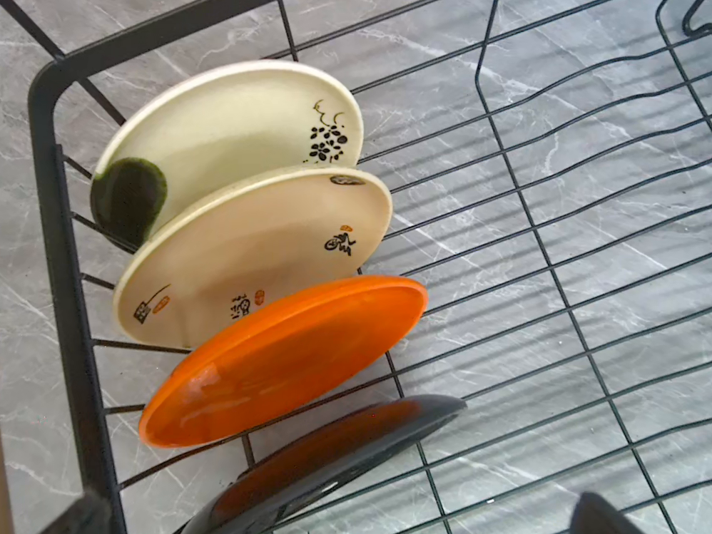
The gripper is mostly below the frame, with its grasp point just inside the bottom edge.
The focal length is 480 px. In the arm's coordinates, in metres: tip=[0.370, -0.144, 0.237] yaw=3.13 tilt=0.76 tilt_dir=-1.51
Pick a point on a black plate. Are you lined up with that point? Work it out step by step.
Black plate: pixel (353, 443)
Where the gripper would land if lowered straight down: (347, 474)
Error right in the image: about 0.002 m
Error up in the image: about 0.009 m
Image right, in the arm's axes = (cos(yaw), sin(yaw)) = (cos(3.13), sin(3.13)) = (-1.000, 0.012)
Image up, in the arm's axes = (-sin(yaw), cos(yaw)) = (-0.012, -1.000)
Move = error right * image right + error up * image up = 0.002 * (-1.000, 0.012) + 0.009 * (-0.012, -1.000) = (-0.002, -0.009) m
New position = tip + move = (0.370, -0.144) + (-0.002, -0.009) = (0.368, -0.153) m
Distance to move = sqrt((-0.002)^2 + (-0.009)^2) = 0.009 m
Lined up (within 0.02 m)? 0.009 < 0.02, so yes
